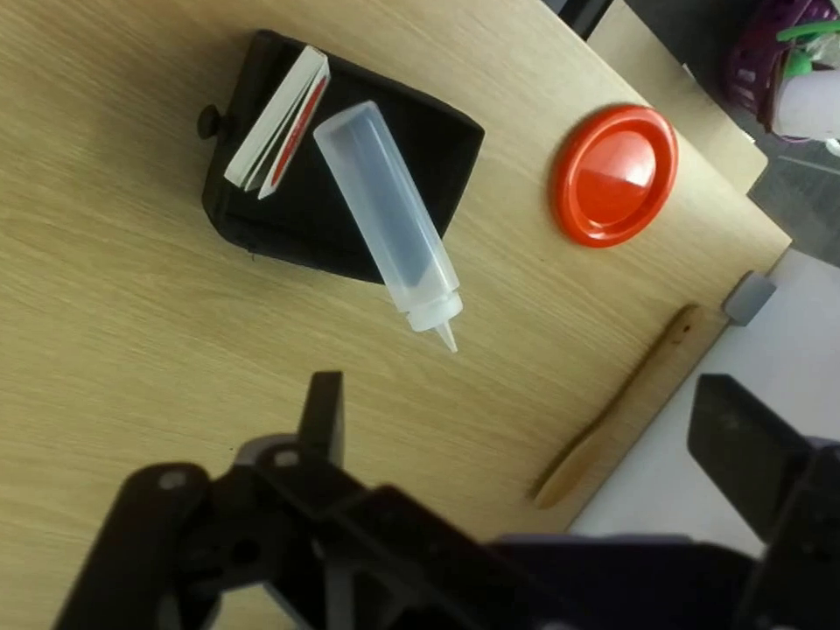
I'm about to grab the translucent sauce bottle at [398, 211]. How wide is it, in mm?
50 millimeters.
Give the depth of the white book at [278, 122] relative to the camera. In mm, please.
375 millimeters.
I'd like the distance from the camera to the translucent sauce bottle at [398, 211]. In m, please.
0.446 meters.
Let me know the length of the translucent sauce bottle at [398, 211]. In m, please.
0.194 meters.
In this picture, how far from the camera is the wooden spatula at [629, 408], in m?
0.757 meters.
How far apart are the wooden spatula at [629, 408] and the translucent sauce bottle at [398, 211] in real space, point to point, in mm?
449 millimeters.
